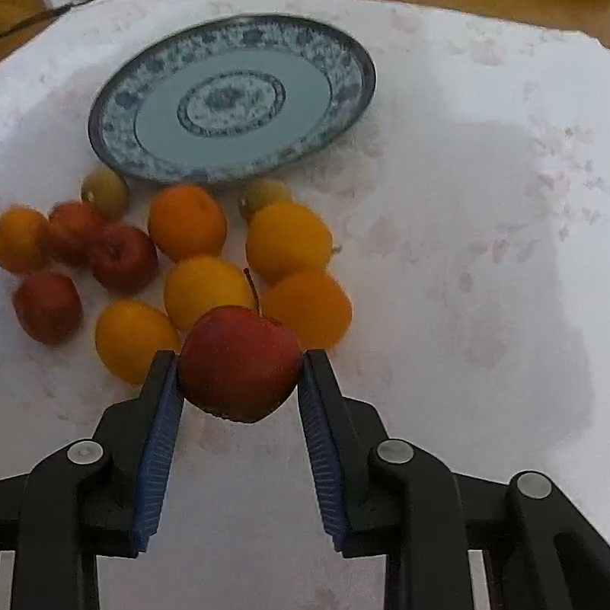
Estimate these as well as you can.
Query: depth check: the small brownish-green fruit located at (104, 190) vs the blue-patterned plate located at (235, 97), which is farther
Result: The blue-patterned plate.
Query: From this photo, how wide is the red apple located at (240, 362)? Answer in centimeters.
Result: roughly 2.9 cm
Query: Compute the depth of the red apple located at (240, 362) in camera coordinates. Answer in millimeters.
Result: 106 mm, roughly.
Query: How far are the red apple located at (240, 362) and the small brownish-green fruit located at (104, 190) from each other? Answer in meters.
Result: roughly 0.153 m
